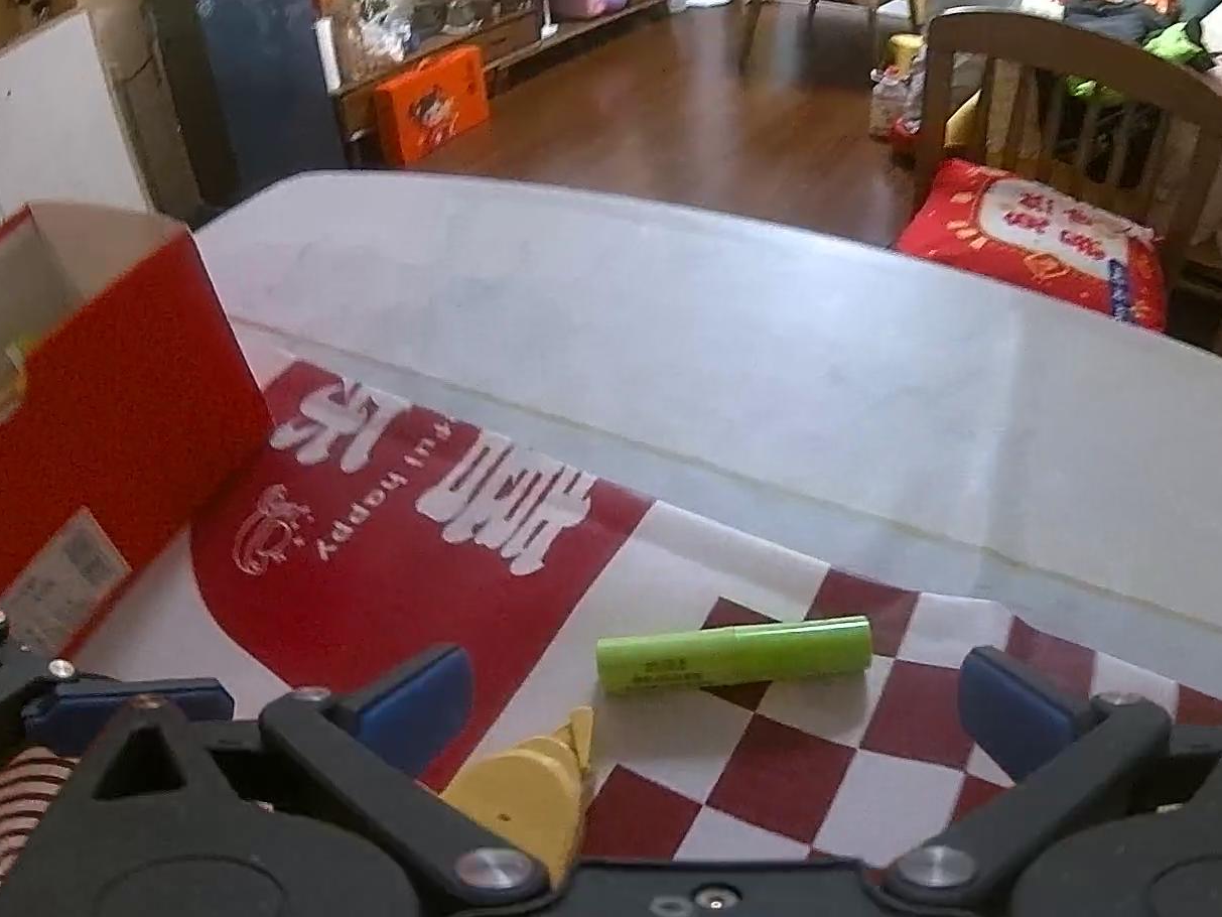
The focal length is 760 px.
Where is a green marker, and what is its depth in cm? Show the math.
Location: (787, 651)
Edges: (598, 667), (872, 643)
Apparent span = sqrt((872 - 598)^2 + (667 - 643)^2) = 275 px
Real span ≈ 8.0 cm
Depth = focal length * real span / apparent span = 760 * 8.0 / 275 = 22.1 cm
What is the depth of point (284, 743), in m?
0.073
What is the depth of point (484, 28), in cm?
245.2
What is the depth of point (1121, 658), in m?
0.220
